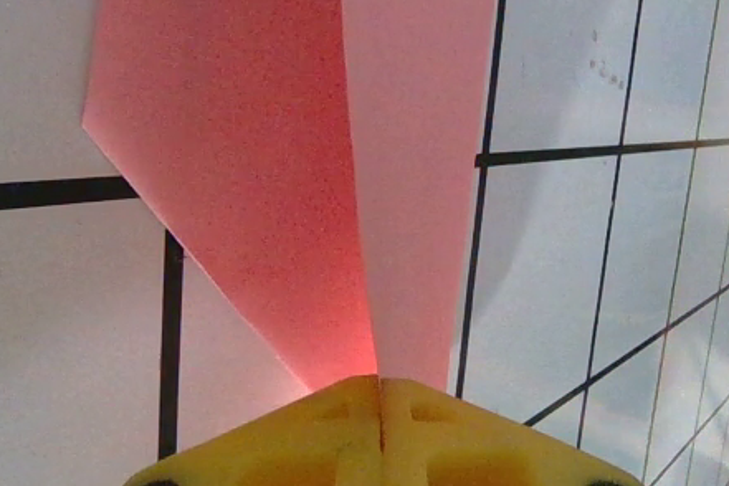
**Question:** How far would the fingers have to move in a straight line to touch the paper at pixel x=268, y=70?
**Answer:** It measures 65 millimetres.

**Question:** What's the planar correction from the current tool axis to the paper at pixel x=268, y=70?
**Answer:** It's 20 millimetres left and 34 millimetres up.

